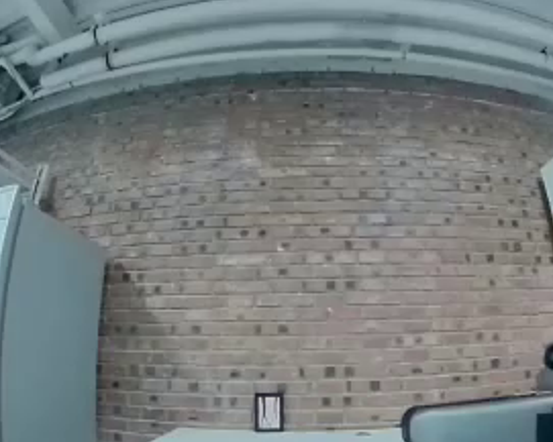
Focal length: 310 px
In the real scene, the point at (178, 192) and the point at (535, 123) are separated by 200.0 cm, point to point.
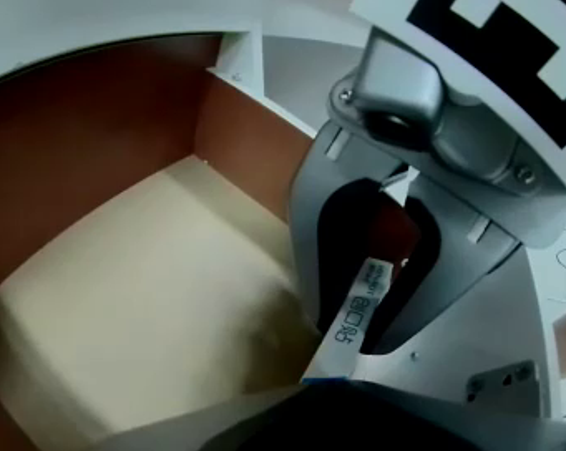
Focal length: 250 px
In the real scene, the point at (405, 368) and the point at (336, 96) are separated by 16.9 cm, point to point.
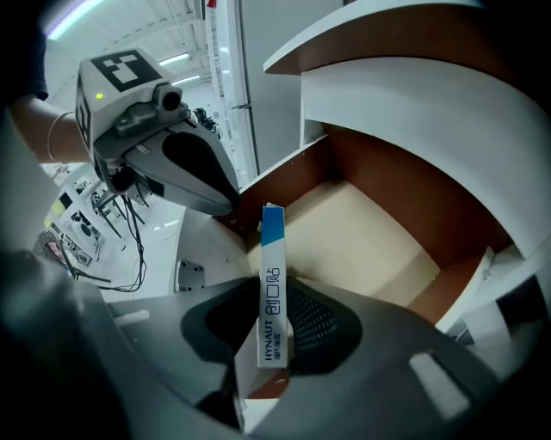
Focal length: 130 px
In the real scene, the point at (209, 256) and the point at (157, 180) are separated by 13.3 cm, point to point.
